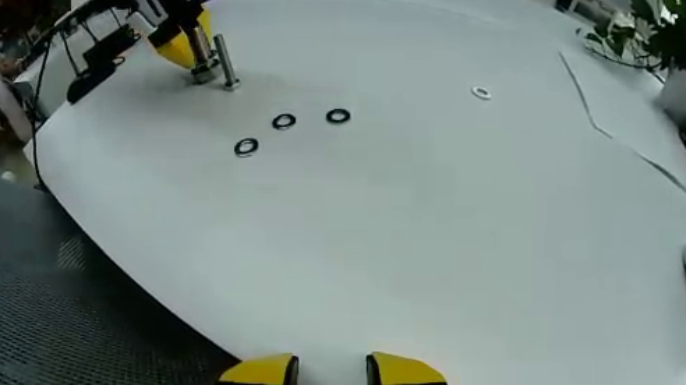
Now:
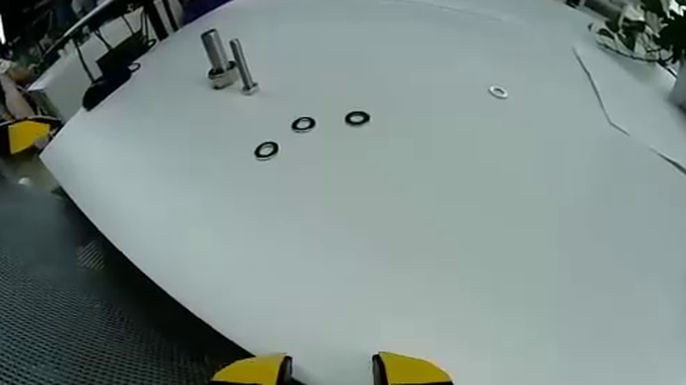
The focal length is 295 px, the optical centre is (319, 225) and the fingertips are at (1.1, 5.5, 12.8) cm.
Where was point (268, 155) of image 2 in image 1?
[248, 152]
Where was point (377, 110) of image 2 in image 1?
[359, 108]
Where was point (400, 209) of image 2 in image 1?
[383, 209]
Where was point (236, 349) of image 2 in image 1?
[223, 354]
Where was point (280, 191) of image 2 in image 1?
[263, 190]
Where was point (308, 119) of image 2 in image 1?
[289, 116]
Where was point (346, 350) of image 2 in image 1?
[338, 351]
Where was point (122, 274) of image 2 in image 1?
[103, 274]
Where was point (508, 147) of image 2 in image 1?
[491, 148]
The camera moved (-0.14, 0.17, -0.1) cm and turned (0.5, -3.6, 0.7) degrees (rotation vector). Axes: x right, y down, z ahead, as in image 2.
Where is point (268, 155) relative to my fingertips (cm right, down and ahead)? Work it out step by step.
Match in image 1: (248, 152)
Lens distortion: small
Corrected for the turn = (248, 152) rotated by (-0.5, 3.6, -0.7) degrees = (267, 156)
Parallax in x = 267 - 268 = -1 px, too small to triangulate
Depth ≈ 21.5 cm
Right of the camera ≈ -3.8 cm
Down from the camera ≈ -5.3 cm
Offset = (right, down, depth) - fingertips = (-3.8, -5.3, 21.5) - (1.1, 5.5, 12.8) = (-4.9, -10.8, 8.7) cm
Between the fingers? no
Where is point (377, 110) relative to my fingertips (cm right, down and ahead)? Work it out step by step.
Match in image 1: (359, 108)
Lens distortion: small
Corrected for the turn = (359, 108) rotated by (-0.5, 3.6, -0.7) degrees = (376, 109)
Parallax in x = 376 - 377 = -1 px, too small to triangulate
Depth ≈ 22.8 cm
Right of the camera ≈ 4.8 cm
Down from the camera ≈ -9.5 cm
Offset = (right, down, depth) - fingertips = (4.8, -9.5, 22.8) - (1.1, 5.5, 12.8) = (3.7, -15.0, 10.0) cm
Between the fingers? no
